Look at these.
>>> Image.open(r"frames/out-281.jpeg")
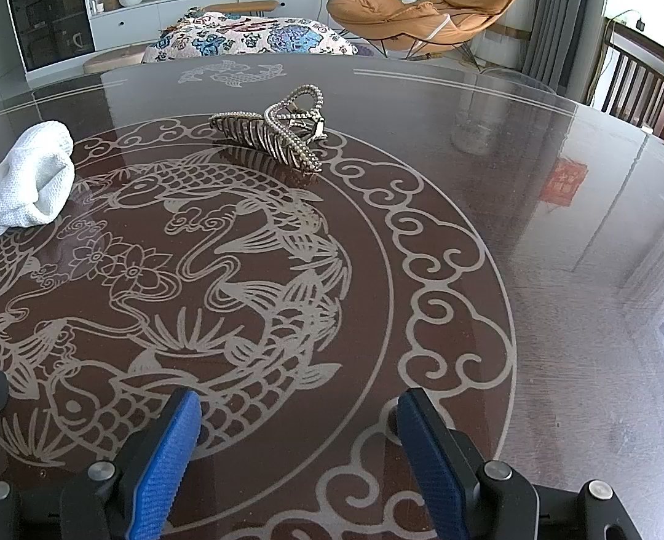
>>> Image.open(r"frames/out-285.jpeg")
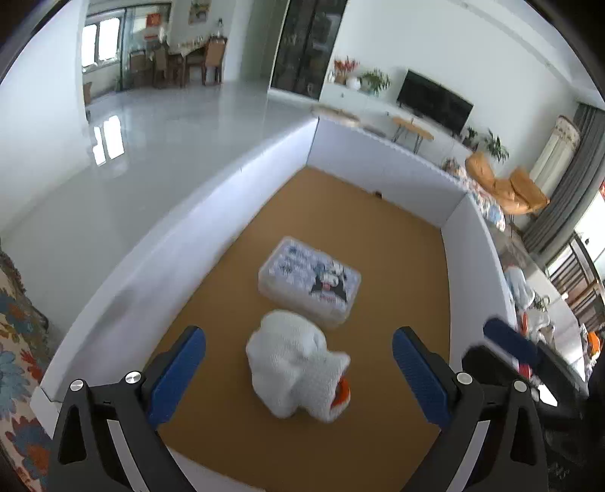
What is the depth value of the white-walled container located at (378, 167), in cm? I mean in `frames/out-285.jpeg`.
~36.4 cm
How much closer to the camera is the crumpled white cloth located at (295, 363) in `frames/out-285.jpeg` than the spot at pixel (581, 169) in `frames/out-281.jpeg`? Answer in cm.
11.7 cm
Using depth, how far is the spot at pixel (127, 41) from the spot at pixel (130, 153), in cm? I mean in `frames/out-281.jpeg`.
~288.7 cm
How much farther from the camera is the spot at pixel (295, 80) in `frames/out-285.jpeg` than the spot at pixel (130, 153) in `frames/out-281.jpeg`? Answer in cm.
221.4 cm
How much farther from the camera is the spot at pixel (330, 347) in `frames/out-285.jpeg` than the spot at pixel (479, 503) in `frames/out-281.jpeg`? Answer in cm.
13.7 cm
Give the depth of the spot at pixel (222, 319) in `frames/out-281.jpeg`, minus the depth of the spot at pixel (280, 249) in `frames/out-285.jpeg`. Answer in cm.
-8.0 cm
